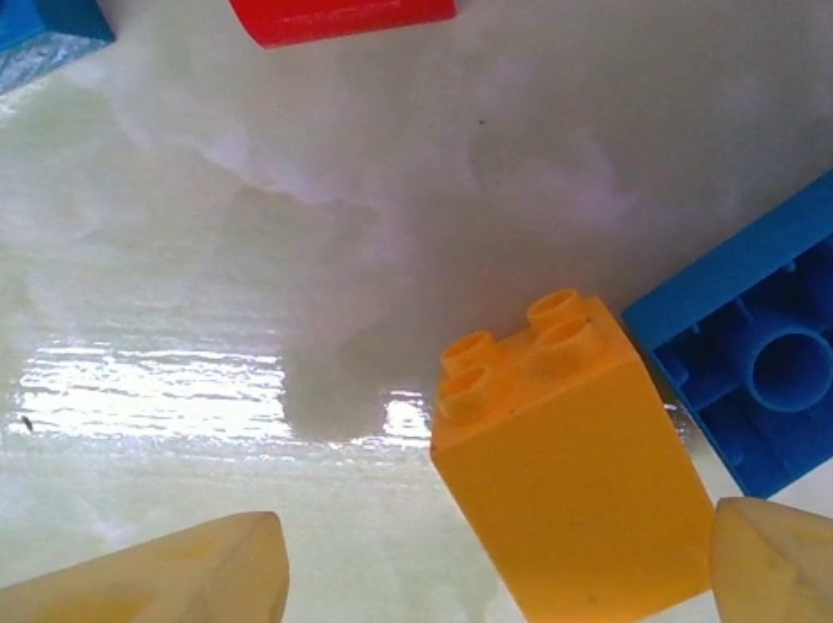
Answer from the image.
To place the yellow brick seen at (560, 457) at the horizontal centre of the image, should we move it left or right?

left

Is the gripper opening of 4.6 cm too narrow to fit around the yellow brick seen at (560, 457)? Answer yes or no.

no

